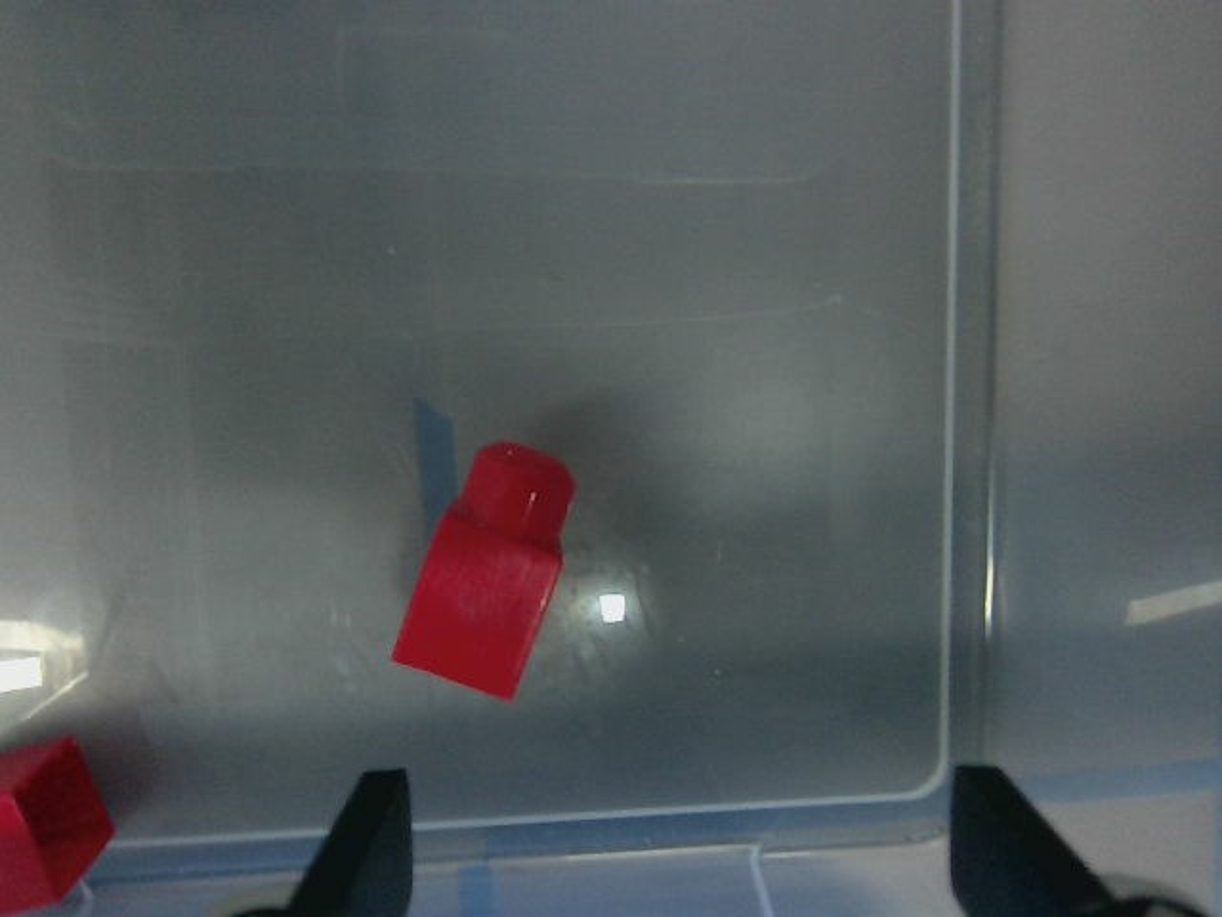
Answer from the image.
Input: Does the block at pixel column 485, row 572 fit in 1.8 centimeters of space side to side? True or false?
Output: False
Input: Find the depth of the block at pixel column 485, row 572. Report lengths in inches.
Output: 8.2 inches
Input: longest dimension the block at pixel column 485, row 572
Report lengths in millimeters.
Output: 60 millimeters
